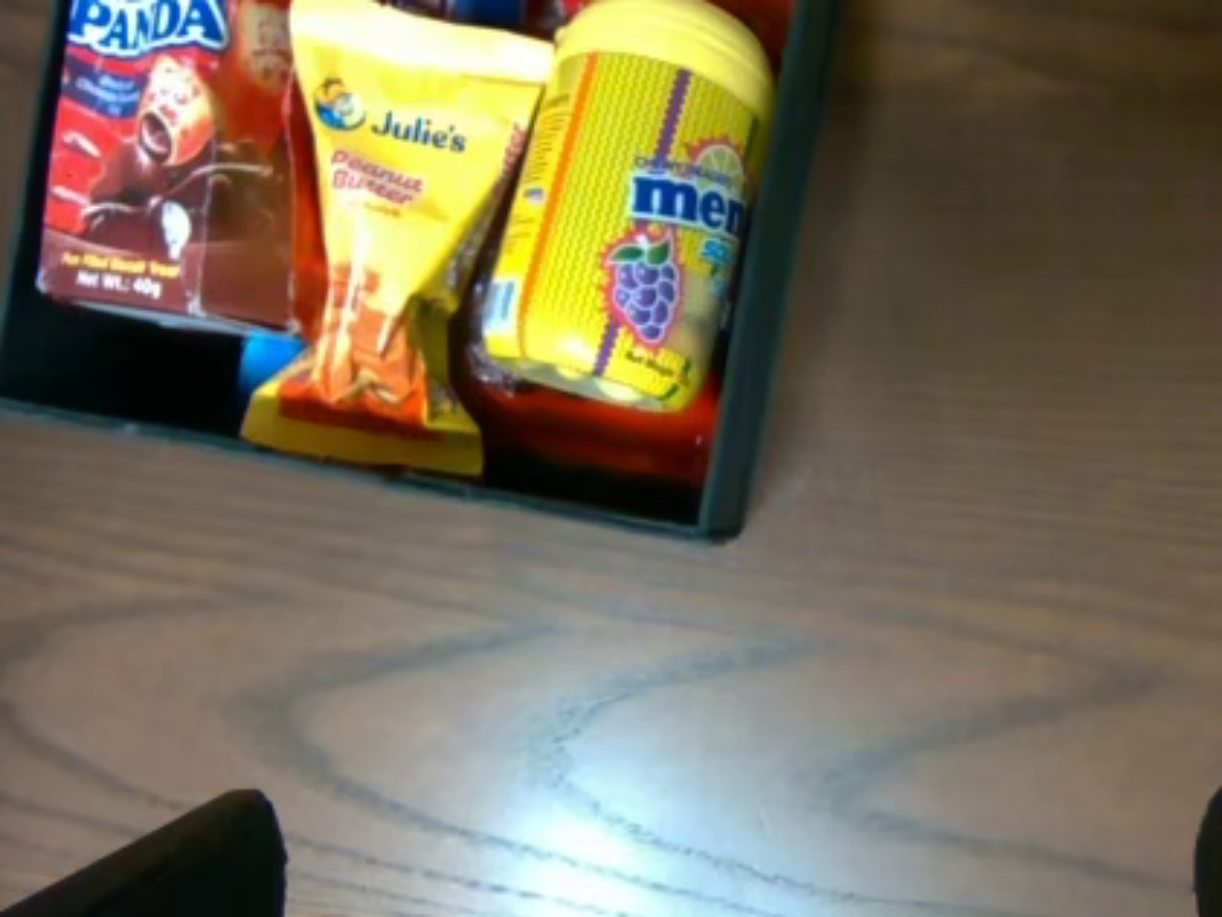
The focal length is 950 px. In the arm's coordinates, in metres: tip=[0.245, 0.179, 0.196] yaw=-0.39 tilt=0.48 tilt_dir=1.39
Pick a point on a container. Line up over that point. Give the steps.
Container: pixel (94, 367)
Spot straight below the gripper: (799, 651)
Offset right in the image: about -0.200 m
Offset up in the image: about 0.083 m
Image right, in the arm's axes = (cos(yaw), sin(yaw)) = (cos(-0.39), sin(-0.39)) = (0.925, -0.380)
Image up, in the arm's axes = (-sin(yaw), cos(yaw)) = (0.380, 0.925)
Move = offset right * image right + offset up * image up = -0.200 * (0.925, -0.380) + 0.083 * (0.380, 0.925) = (-0.153, 0.153) m
New position = tip + move = (0.245, 0.179) + (-0.153, 0.153) = (0.092, 0.332) m
Length of the move = sqrt((-0.153)^2 + 0.153^2) = 0.216 m
Lined up to begin with (within 0.02 m)? 0.216 >= 0.02, so no
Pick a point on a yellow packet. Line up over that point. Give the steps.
Yellow packet: pixel (419, 85)
Spot straight below the gripper: (799, 651)
Offset right in the image: about -0.096 m
Offset up in the image: about 0.151 m
Image right, in the arm's axes = (cos(yaw), sin(yaw)) = (cos(-0.39), sin(-0.39)) = (0.925, -0.380)
Image up, in the arm's axes = (-sin(yaw), cos(yaw)) = (0.380, 0.925)
Move = offset right * image right + offset up * image up = -0.096 * (0.925, -0.380) + 0.151 * (0.380, 0.925) = (-0.031, 0.176) m
New position = tip + move = (0.245, 0.179) + (-0.031, 0.176) = (0.214, 0.355) m
Length of the move = sqrt((-0.031)^2 + 0.176^2) = 0.179 m
Lined up to begin with (within 0.02 m)? 0.179 >= 0.02, so no
